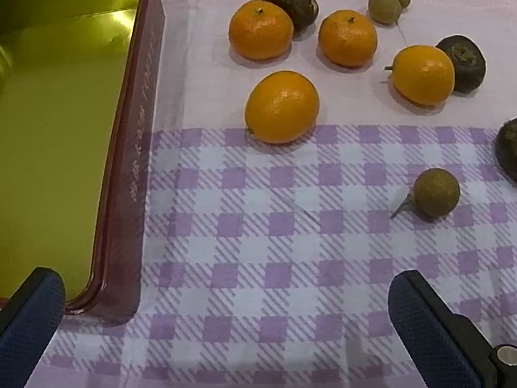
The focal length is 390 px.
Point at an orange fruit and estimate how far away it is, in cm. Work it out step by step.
Position in the image: (284, 104)
Edges: (249, 129), (313, 86)
Size in the image = √((313 - 249)² + (129 - 86)²) = 77 px
Physical size ≈ 4.1 cm
Depth = focal length · physical size / size in the image = 390 · 4.1 / 77 = 20.8 cm
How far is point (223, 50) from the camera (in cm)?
25.4
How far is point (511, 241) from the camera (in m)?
0.171
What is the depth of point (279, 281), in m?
0.176
